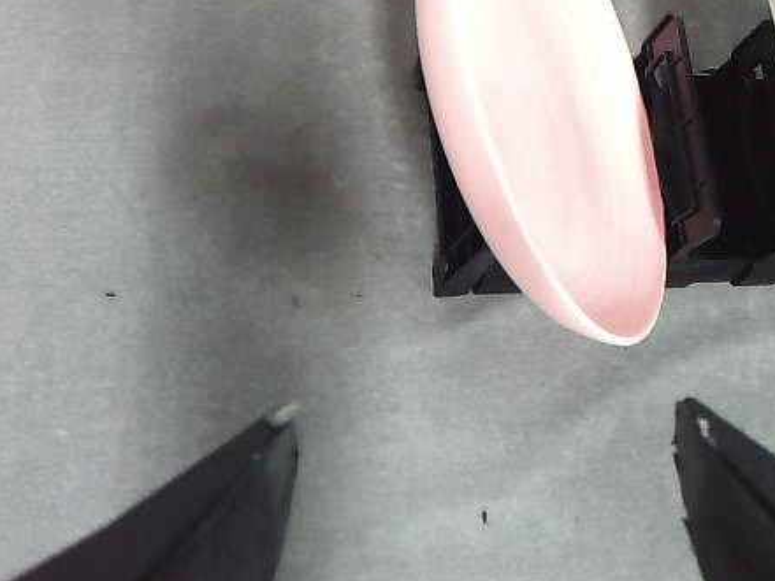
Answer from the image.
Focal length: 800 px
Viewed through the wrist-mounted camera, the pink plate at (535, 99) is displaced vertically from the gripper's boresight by 0.3in up.
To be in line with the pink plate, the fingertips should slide 0.7in right.
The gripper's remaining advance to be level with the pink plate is 8.9in.
